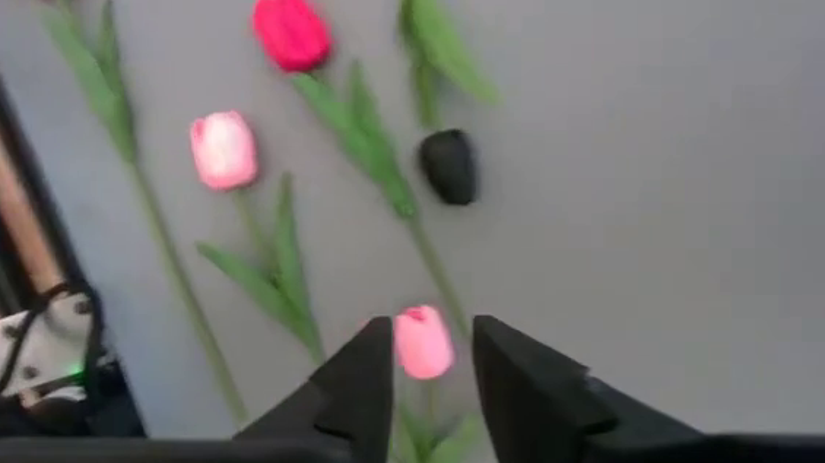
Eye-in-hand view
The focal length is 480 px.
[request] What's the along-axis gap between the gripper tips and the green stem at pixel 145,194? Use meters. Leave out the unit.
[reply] 0.203
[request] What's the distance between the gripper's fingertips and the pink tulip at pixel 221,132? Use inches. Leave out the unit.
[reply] 8.7
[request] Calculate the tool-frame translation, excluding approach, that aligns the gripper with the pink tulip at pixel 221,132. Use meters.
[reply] left by 0.108; up by 0.031
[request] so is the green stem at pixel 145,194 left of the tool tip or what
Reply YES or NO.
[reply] YES
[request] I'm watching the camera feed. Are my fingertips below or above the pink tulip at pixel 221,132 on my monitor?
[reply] below
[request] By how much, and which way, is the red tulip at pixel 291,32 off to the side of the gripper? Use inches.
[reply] left by 2.5
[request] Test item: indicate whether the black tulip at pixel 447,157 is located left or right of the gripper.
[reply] right
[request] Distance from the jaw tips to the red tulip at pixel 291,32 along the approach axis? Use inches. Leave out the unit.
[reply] 7.6
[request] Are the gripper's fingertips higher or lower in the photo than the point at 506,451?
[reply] higher
